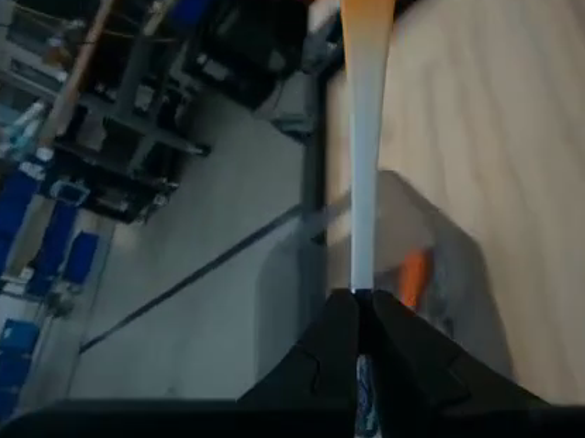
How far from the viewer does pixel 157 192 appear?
3.960 metres

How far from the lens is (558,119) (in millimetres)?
271

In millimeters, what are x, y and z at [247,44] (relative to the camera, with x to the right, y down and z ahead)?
(-252, -1000, 2677)

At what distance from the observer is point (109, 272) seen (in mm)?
4648

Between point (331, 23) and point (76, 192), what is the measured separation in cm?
372.7

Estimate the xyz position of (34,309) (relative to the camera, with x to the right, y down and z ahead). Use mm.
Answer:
(-2386, 843, 4383)

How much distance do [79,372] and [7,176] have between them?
196.8cm

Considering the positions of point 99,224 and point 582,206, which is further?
point 99,224

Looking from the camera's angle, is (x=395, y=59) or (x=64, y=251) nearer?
(x=395, y=59)

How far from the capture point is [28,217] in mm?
4550

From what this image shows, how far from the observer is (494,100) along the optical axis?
32.0 cm

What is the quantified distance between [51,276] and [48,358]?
771 millimetres

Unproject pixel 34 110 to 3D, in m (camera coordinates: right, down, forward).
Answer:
(-1.905, -0.802, 3.557)

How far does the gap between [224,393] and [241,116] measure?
194.3 centimetres

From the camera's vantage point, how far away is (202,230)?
3105 mm

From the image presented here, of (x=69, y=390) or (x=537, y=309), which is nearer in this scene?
(x=537, y=309)

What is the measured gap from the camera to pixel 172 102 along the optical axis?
4.092 meters

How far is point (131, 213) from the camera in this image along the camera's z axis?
416.7cm

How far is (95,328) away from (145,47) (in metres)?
2.540

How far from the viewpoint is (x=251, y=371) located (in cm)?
199.8

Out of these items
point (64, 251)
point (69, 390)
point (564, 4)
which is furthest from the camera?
point (64, 251)

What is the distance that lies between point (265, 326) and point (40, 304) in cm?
479.1

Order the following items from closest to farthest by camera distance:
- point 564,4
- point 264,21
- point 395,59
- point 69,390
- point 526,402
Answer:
1. point 526,402
2. point 564,4
3. point 395,59
4. point 264,21
5. point 69,390
